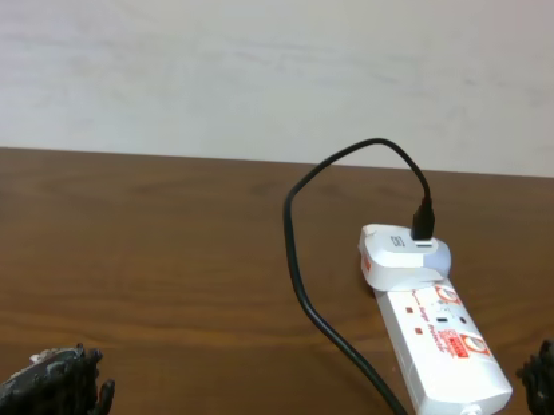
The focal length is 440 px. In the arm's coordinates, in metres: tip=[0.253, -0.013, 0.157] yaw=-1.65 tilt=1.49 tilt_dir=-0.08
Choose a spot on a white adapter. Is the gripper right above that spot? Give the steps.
White adapter: pixel (395, 252)
Spot straight below the gripper: below the image
Error right in the image ≈ 0.078 m
Error up in the image ≈ 0.226 m
Image right, in the arm's axes = (cos(yaw), sin(yaw)) = (cos(-1.65), sin(-1.65)) = (-0.079, -0.997)
Image up, in the arm's axes = (-sin(yaw), cos(yaw)) = (0.997, -0.079)
Move = error right × image right + error up × image up = 0.078 × (-0.079, -0.997) + 0.226 × (0.997, -0.079) = (0.219, -0.096) m
Target = tip + move = (0.253, -0.013) + (0.219, -0.096) = (0.472, -0.109) m
Length of the move = √(0.219² + (-0.096)²) = 0.239 m
Lined up (within 0.02 m)? 0.239 ≥ 0.02, so no
